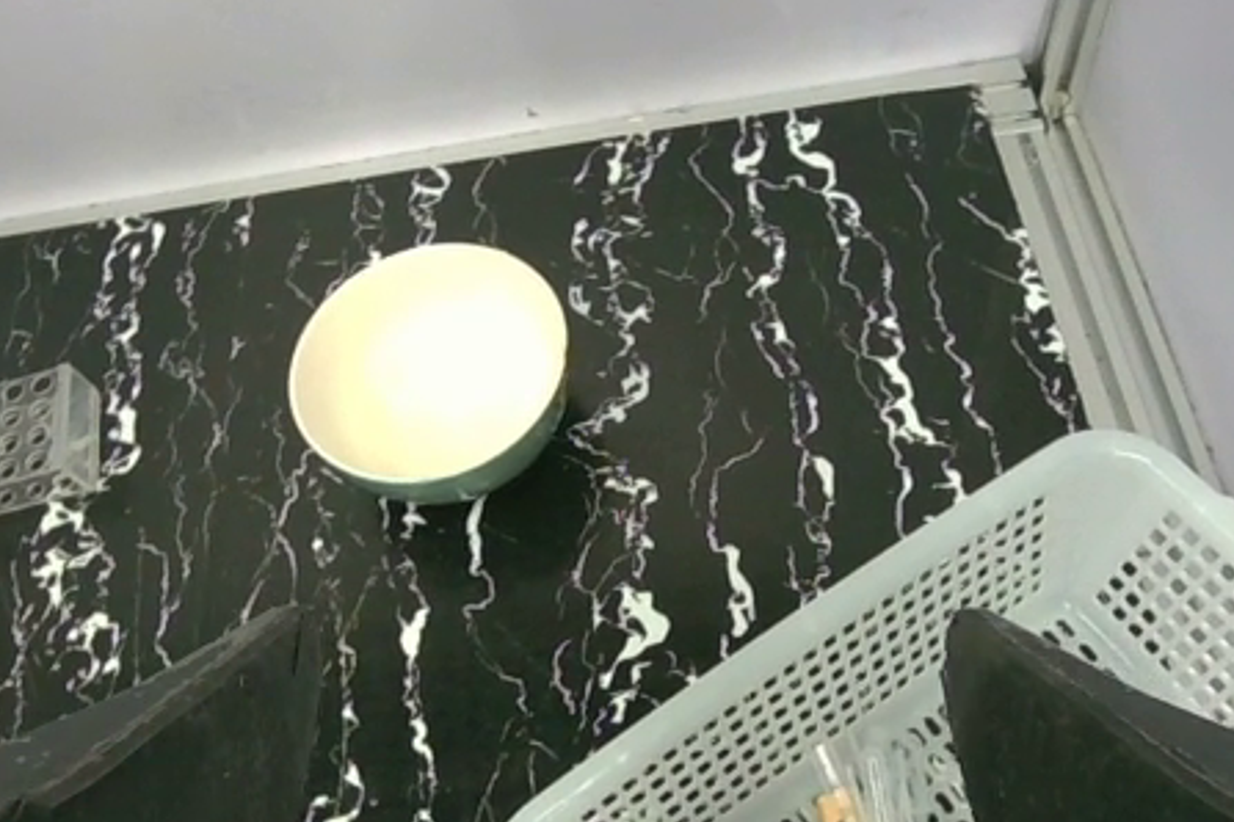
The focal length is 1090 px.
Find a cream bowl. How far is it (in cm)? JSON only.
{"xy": [423, 387], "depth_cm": 62.5}
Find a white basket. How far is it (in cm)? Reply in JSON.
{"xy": [1105, 547], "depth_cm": 50.6}
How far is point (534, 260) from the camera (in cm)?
70.0
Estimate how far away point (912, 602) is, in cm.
47.6
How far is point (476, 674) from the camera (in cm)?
57.5
